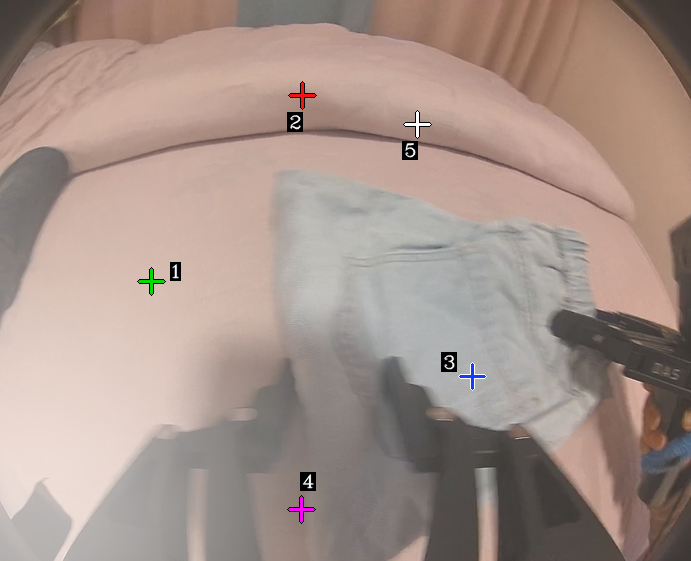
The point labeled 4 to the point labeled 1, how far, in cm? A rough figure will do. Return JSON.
{"estimate_cm": 16}
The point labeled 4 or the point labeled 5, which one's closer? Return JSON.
{"estimate": "point labeled 4"}
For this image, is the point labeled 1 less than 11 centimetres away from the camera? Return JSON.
{"estimate": false}
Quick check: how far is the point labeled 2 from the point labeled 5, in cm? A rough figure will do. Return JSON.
{"estimate_cm": 14}
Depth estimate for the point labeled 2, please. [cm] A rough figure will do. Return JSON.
{"estimate_cm": 22}
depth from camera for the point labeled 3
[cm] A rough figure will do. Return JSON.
{"estimate_cm": 14}
